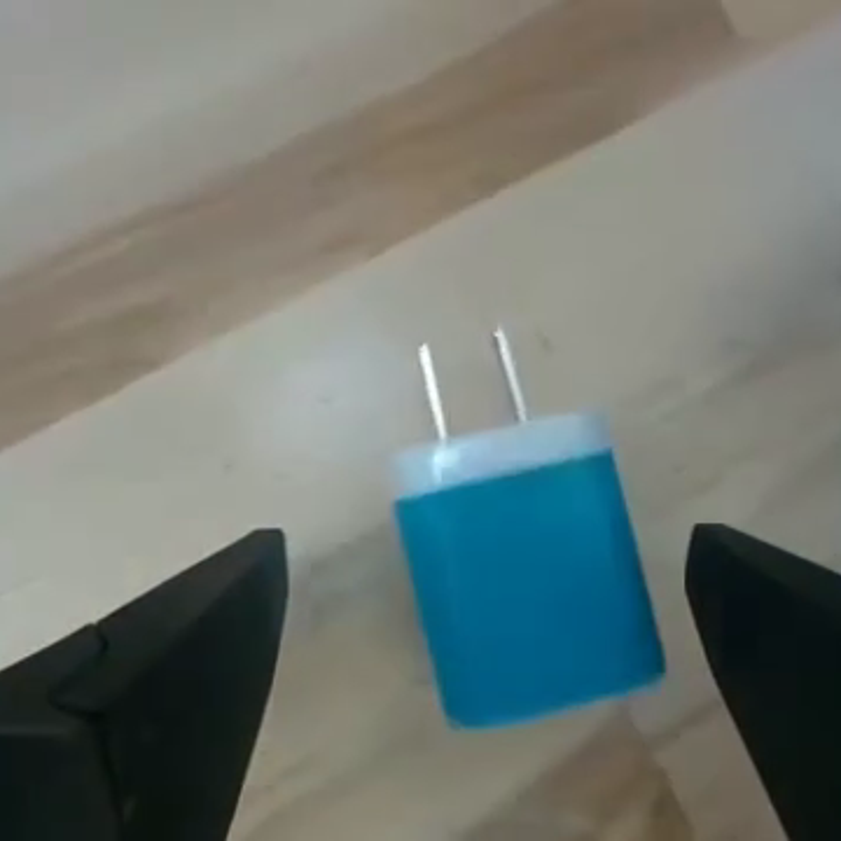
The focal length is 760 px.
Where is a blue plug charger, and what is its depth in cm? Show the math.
Pixel: (529, 573)
Endpoints: (405, 551), (623, 497)
Apparent size = √((623 - 405)² + (551 - 497)²) = 225 px
Physical size ≈ 3.1 cm
Distance from the camera = focal length · physical size / apparent size = 760 · 3.1 / 225 = 10.5 cm
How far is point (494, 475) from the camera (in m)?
0.104
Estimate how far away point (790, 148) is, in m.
0.146
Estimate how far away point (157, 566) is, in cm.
13.3
